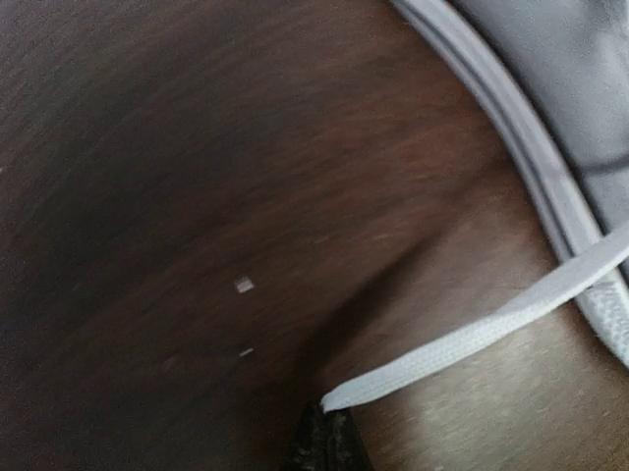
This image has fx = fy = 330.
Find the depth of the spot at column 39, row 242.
10.7 cm

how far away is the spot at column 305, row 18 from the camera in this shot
11.4 cm

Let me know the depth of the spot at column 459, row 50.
10.9 cm

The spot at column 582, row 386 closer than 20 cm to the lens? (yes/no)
yes

